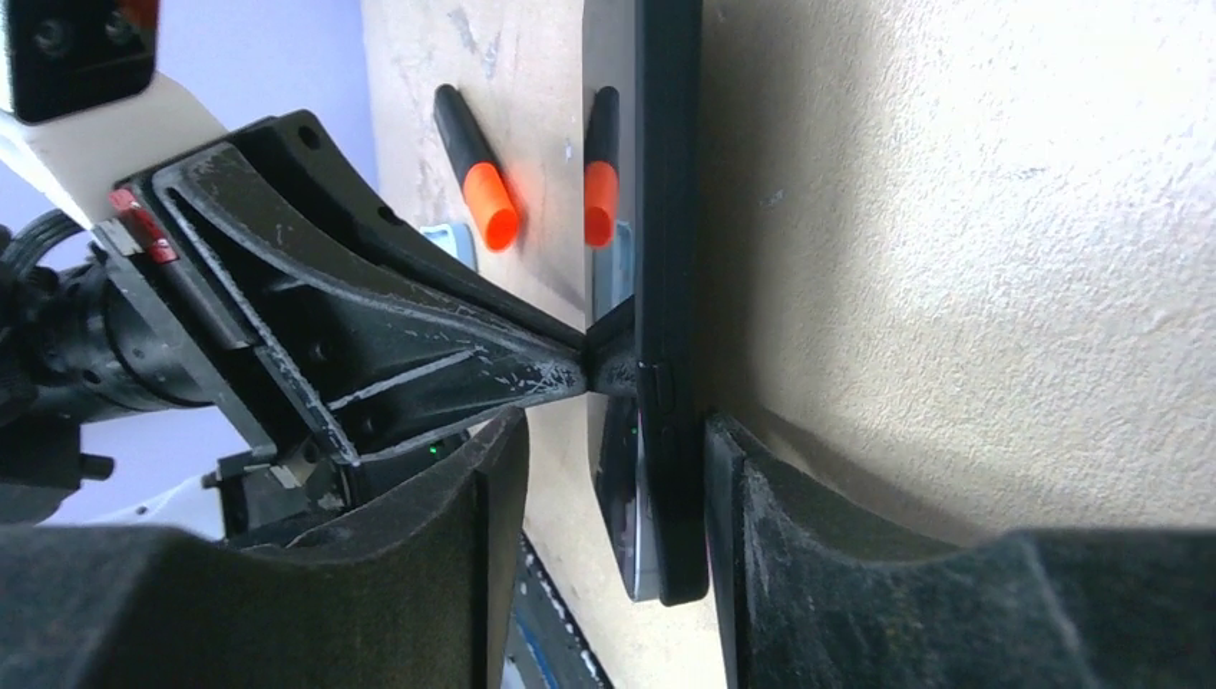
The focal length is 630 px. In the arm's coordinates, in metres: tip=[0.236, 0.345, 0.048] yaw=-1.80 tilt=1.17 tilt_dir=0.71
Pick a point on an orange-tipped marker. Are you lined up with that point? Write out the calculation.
Orange-tipped marker: pixel (472, 158)
Spot straight below the gripper: (622, 416)
Gap right in the picture: about -0.173 m
Gap up in the picture: about 0.056 m
Picture right, in the arm's axes = (cos(yaw), sin(yaw)) = (cos(-1.80), sin(-1.80)) = (-0.227, -0.974)
Picture up, in the arm's axes = (-sin(yaw), cos(yaw)) = (0.974, -0.227)
Move = gap right * picture right + gap up * picture up = -0.173 * (-0.227, -0.974) + 0.056 * (0.974, -0.227) = (0.094, 0.156) m
Goal = tip + move = (0.236, 0.345) + (0.094, 0.156) = (0.330, 0.501) m
Length of the move = sqrt(0.094^2 + 0.156^2) = 0.182 m
Lined up (within 0.02 m)? 0.182 >= 0.02, so no
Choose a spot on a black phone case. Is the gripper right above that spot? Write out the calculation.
Black phone case: pixel (676, 172)
Spot straight below the gripper: (622, 416)
Gap right in the picture: about 0.014 m
Gap up in the picture: about 0.057 m
Picture right, in the arm's axes = (cos(yaw), sin(yaw)) = (cos(-1.80), sin(-1.80)) = (-0.227, -0.974)
Picture up, in the arm's axes = (-sin(yaw), cos(yaw)) = (0.974, -0.227)
Move = gap right * picture right + gap up * picture up = 0.014 * (-0.227, -0.974) + 0.057 * (0.974, -0.227) = (0.052, -0.027) m
Goal = tip + move = (0.236, 0.345) + (0.052, -0.027) = (0.288, 0.318) m
Length of the move = sqrt(0.052^2 + (-0.027)^2) = 0.059 m
Lined up (within 0.02 m)? 0.059 >= 0.02, so no
